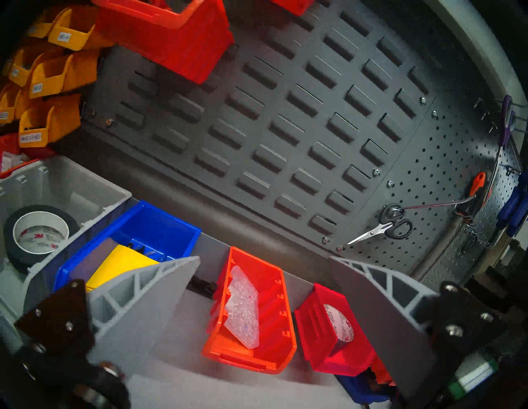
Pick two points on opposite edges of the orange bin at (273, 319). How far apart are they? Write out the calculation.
Actual size ≈ 15.8 cm
Edge pixels: (243, 368), (269, 263)
Size in pixels = √((269 - 243)² + (368 - 263)²) = 108 px
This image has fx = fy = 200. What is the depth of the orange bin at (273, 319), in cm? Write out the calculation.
Depth = focal length × actual size / size in pixels = 200 × 15.8 / 108 = 29.3 cm
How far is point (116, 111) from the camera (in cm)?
27.9
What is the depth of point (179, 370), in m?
0.26
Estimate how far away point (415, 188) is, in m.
0.35
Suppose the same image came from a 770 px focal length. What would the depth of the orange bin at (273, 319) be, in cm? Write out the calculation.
Depth = focal length × actual size / size in pixels = 770 × 15.8 / 108 = 112.6 cm
